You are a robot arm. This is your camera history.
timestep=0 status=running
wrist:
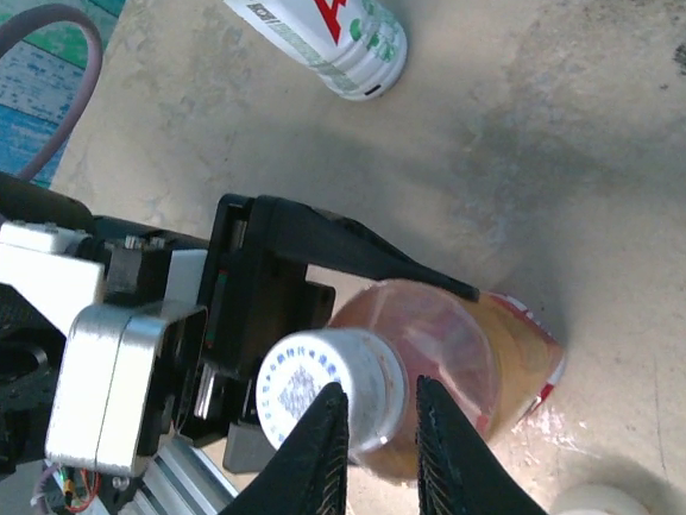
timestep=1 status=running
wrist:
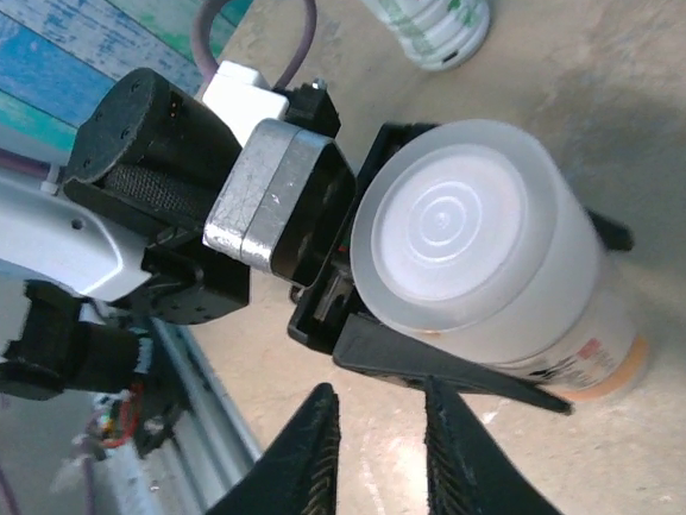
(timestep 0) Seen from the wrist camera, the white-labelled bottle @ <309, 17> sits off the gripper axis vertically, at 6.6 centimetres up.
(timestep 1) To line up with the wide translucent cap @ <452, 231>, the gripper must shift right.
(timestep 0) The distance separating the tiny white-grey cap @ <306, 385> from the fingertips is 2.1 centimetres.
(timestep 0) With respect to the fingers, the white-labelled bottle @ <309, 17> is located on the left.
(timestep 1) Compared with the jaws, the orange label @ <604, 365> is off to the right.
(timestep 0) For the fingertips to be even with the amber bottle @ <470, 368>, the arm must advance 3.6 centimetres.
